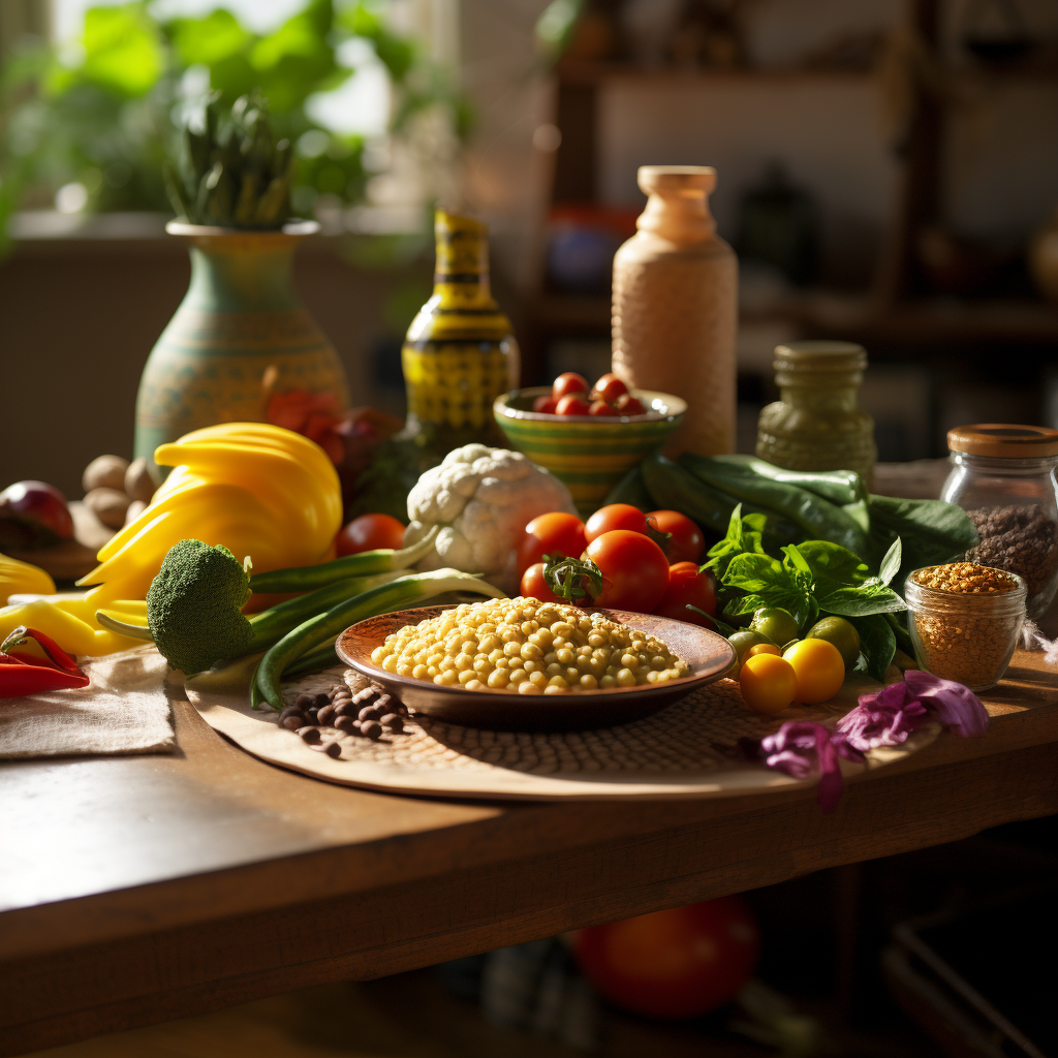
> In actual size, not how it looks in the picture, is the woven placemat or the round ceramic plate bigger?
The woven placemat.
> Guess how far the round ceramic plate is from the lens.
937 millimeters.
> Need the beige ceramic jug's length.
208 millimeters.
